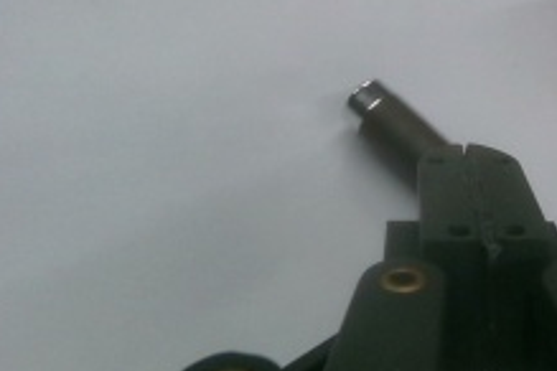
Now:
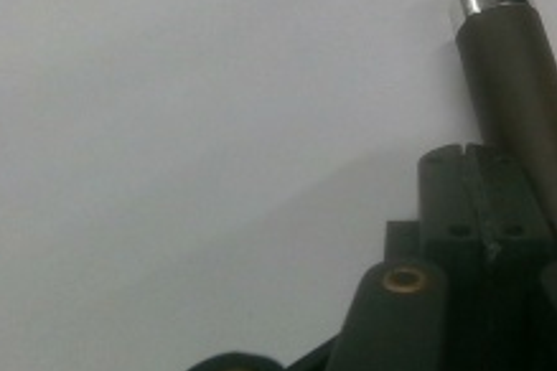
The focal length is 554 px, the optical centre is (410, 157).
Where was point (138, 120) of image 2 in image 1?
[314, 96]
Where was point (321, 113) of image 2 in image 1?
[419, 109]
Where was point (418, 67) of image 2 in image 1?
[476, 94]
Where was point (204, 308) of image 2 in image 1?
[351, 197]
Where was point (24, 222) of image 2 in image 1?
[249, 137]
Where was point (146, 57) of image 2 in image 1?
[317, 63]
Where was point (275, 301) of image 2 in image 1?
[391, 200]
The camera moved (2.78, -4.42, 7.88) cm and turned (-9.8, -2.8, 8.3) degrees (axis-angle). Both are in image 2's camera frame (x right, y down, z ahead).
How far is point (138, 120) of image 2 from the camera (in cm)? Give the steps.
In image 1: (314, 96)
Lens distortion: small
Without the rotation = (314, 96) rotated by (9.8, 2.8, -8.3) degrees = (324, 12)
Shift in x = 324 - 138 = 186 px
Pixels from centre = 324 - 410 = -86 px
Depth = (focal length · move right - pixels from centre · move ahead) / shift = (554 · 2.78 - (-86) · 7.88) / 186 = (1540.12 - (-677.68)) / 186 = 2217.8 / 186 = 11.9 cm
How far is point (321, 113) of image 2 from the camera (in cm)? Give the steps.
In image 1: (419, 109)
Lens distortion: small
Without the rotation = (419, 109) rotated by (9.8, 2.8, -8.3) degrees = (433, 8)
Shift in x = 433 - 321 = 112 px
Pixels from centre = 433 - 410 = 23 px
Depth = (focal length · move right - pixels from centre · move ahead) / shift = (554 · 2.78 - 23 · 7.88) / 112 = (1540.12 - 181.24) / 112 = 1358.88 / 112 = 12.1 cm
